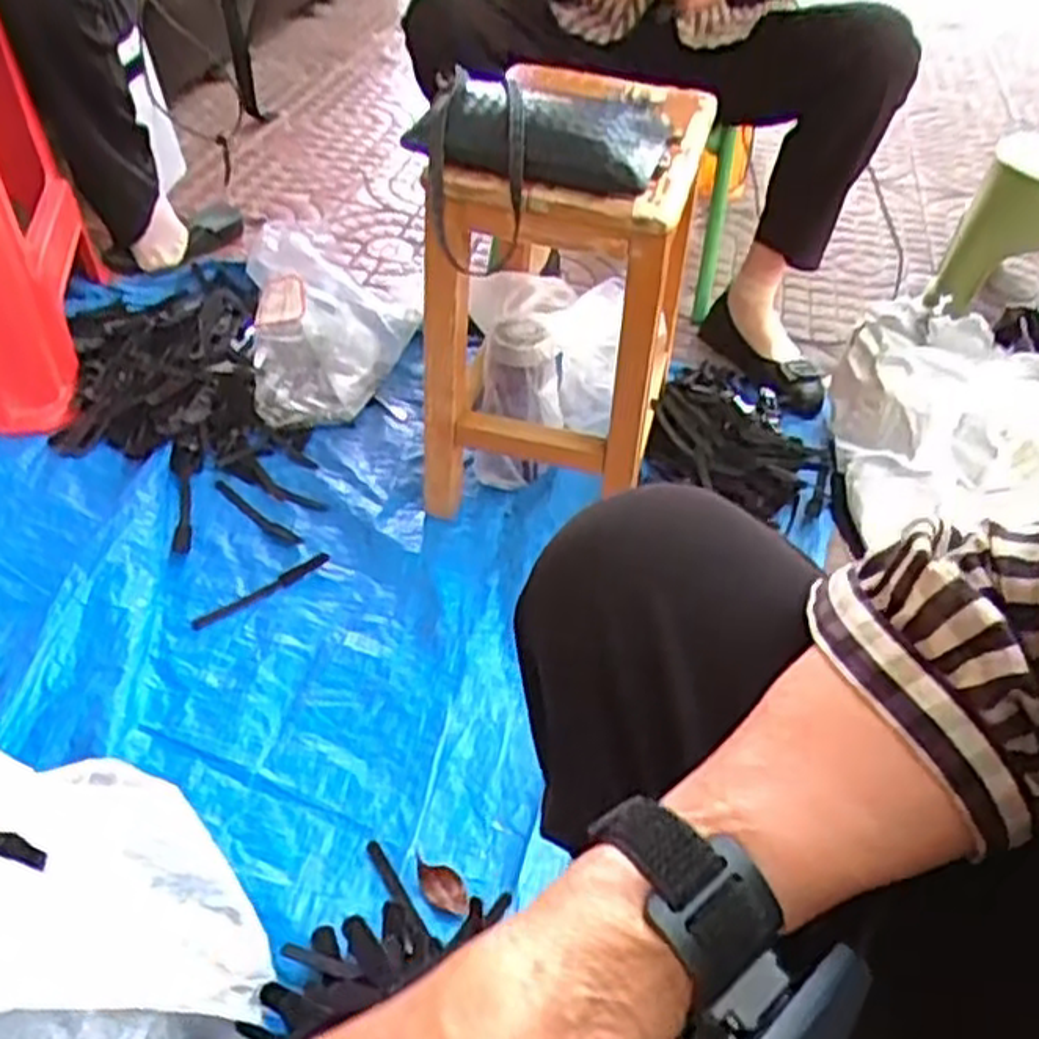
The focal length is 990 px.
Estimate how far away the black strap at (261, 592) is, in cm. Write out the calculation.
Endpoints: (193, 628), (329, 556)
Real size ≈ 15.4 cm
Size in pixels = √((329 − 193)² + (628 − 556)²) = 154 px
Distance from the camera = focal length × real size ÷ size in pixels = 990 × 15.4 ÷ 154 = 99.0 cm
